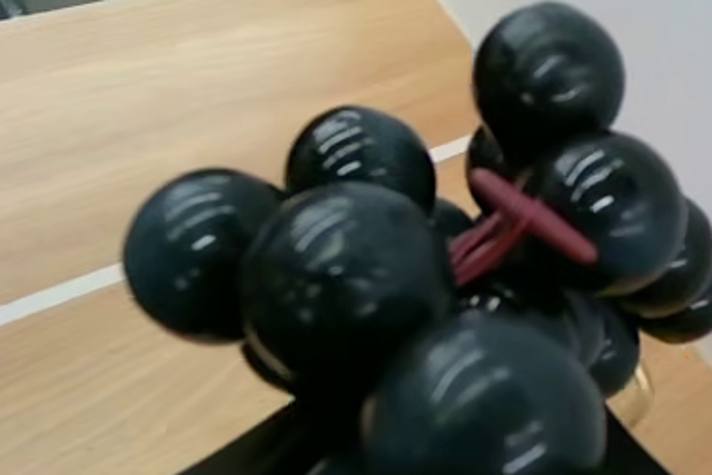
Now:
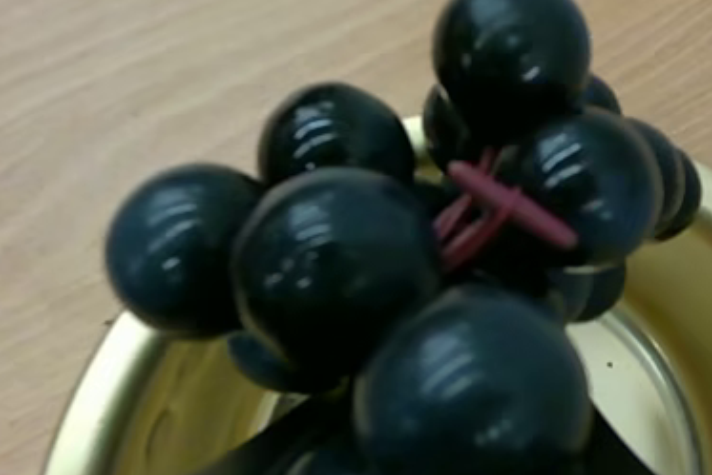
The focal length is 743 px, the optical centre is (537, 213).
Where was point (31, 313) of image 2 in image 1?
[212, 434]
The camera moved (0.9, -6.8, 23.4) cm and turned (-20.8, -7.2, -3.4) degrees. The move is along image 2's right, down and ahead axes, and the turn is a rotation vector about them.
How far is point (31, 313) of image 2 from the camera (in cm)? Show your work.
Match in image 1: (212, 434)
Lens distortion: small
Corrected for the turn = (212, 434) rotated by (20.8, 7.2, 3.4) degrees = (324, 139)
Disparity in x = 324 − 31 = 293 px
Pixels from centre = 324 − 537 = -213 px
Depth = (focal length × move right − pixels from centre × move ahead) / disparity = (743 × 0.9 − (-213) × 23.4) / 293 = (668.7 − (-4984.2)) / 293 = 5652.9 / 293 = 19.3 cm
